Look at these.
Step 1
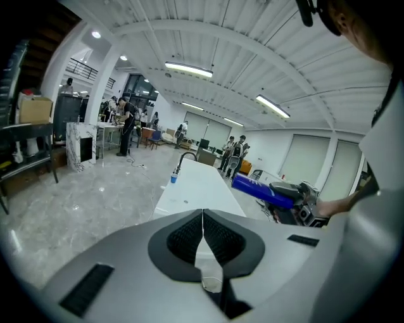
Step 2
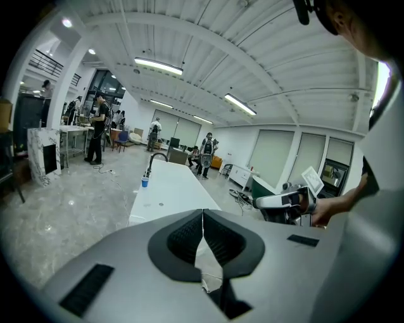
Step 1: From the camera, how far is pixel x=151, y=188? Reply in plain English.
The camera depth at pixel x=151, y=188 is 1.51 meters.
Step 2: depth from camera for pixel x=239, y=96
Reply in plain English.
The camera is separated from pixel x=239, y=96 by 2.47 meters.
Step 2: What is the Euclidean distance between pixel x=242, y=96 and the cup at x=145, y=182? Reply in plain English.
Pixel x=242, y=96 and the cup at x=145, y=182 are 3.19 meters apart.
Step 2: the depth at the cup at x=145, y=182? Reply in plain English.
The range from the camera to the cup at x=145, y=182 is 0.78 meters.
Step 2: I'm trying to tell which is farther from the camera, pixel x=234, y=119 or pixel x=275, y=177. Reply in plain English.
Comparing how far pixel x=234, y=119 and pixel x=275, y=177 are from the camera, the farther is pixel x=234, y=119.
